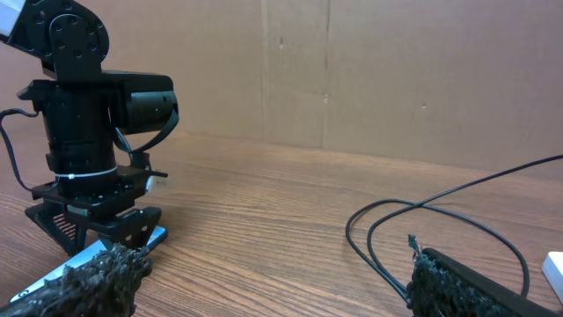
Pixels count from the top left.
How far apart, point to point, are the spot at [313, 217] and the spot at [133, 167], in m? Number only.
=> 0.258
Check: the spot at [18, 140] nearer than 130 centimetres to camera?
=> Yes
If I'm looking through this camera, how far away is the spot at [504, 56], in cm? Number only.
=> 47.0
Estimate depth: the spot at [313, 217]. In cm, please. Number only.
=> 42.5
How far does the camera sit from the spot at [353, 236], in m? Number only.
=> 0.384
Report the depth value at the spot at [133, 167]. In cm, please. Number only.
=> 36.6
